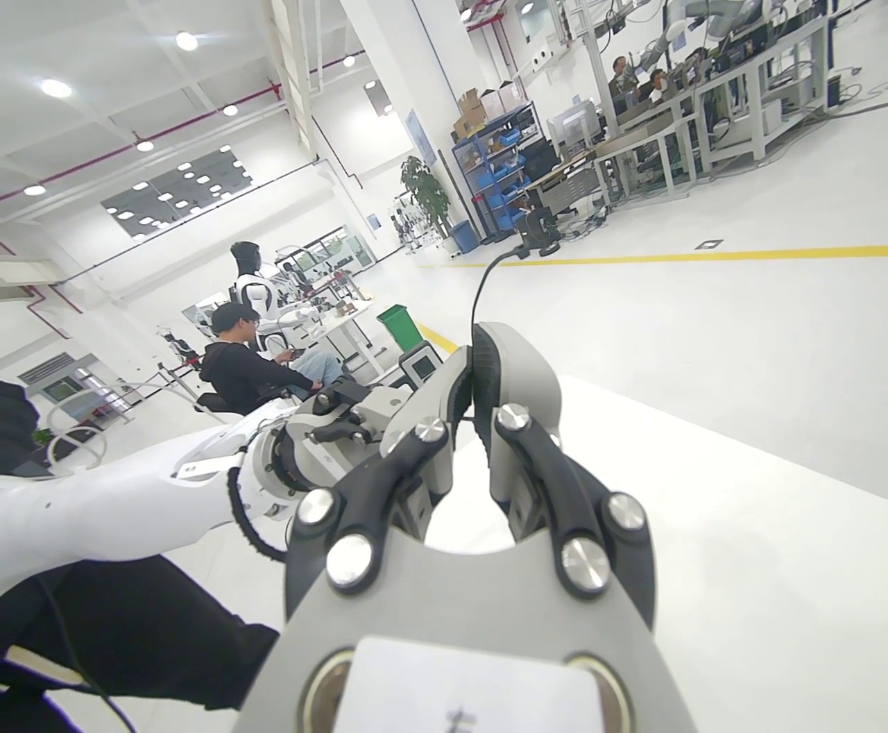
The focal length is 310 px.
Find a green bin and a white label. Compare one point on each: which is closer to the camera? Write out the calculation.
Green bin: at (396, 319), depth ~ 256.0 cm
White label: at (402, 686), depth ~ 4.3 cm
Compare the depths: 4.3 < 256.0
Closer: white label
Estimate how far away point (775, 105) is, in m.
2.651
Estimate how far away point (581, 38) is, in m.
3.443
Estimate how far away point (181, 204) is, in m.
5.032
